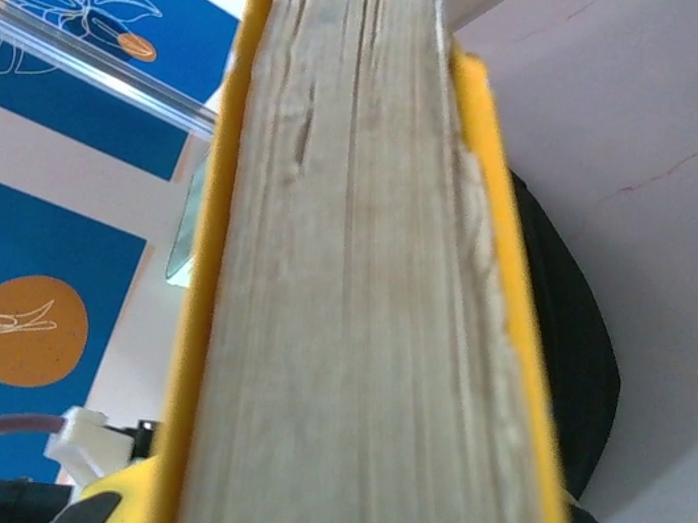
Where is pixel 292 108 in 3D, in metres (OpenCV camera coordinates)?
(-0.008, -0.021, 0.070)

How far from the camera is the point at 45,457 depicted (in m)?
0.710

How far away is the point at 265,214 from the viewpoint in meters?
0.064

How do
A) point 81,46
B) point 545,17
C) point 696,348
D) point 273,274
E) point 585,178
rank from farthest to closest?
point 81,46 > point 545,17 > point 585,178 > point 696,348 > point 273,274

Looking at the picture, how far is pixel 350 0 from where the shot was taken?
3.06 inches

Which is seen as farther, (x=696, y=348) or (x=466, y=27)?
(x=466, y=27)

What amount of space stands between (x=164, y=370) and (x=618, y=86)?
0.726 m

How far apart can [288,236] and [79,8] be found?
0.817 metres

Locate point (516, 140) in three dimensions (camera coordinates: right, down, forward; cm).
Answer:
(12.6, -9.2, 39.6)

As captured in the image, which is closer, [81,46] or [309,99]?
[309,99]

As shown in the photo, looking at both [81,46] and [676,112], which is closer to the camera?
[676,112]

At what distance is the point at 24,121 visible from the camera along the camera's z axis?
74.7cm

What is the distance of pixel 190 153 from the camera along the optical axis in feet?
2.926

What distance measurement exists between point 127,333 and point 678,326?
74.1 cm

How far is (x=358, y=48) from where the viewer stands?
0.074m

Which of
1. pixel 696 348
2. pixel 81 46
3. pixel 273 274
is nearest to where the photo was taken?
pixel 273 274

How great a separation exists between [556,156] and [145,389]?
69.0cm

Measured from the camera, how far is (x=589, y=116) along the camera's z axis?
1.139ft

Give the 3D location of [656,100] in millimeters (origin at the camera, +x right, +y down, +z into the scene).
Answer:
(179, -94, 310)

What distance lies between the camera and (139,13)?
2.232 feet

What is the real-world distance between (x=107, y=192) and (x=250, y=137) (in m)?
0.829

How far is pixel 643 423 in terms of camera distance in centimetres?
25.2

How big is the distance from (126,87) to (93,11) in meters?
0.137
